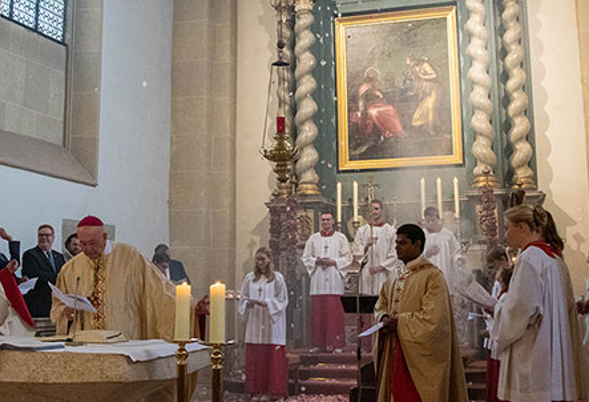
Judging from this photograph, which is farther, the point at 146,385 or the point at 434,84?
the point at 434,84

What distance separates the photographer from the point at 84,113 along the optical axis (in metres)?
11.0

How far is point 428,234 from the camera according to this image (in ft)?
36.6

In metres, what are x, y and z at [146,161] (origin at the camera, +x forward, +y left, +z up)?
(12.25, 1.92, 0.51)

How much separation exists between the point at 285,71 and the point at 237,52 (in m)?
0.97

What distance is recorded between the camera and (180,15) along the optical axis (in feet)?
43.0

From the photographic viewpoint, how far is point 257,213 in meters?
13.0

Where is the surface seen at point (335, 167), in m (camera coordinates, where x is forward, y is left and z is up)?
(12.54, -0.54, 0.45)

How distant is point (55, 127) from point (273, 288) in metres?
3.14

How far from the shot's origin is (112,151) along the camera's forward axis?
37.3 ft

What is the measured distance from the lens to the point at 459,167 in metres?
12.0

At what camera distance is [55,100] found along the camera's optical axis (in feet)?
35.6

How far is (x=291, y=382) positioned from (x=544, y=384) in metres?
5.64

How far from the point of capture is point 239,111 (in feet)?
43.2

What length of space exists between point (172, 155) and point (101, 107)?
203 cm

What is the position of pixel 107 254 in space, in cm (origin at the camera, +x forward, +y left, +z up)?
(540, 107, -31)

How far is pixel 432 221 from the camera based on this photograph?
11.1 metres

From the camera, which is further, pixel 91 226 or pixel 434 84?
pixel 434 84

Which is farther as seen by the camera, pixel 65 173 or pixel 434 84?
pixel 434 84

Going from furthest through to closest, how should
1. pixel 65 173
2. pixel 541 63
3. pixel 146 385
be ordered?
pixel 541 63, pixel 65 173, pixel 146 385

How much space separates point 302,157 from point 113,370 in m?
8.60

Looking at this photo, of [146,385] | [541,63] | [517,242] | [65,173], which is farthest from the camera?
[541,63]

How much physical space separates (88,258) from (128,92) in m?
6.70
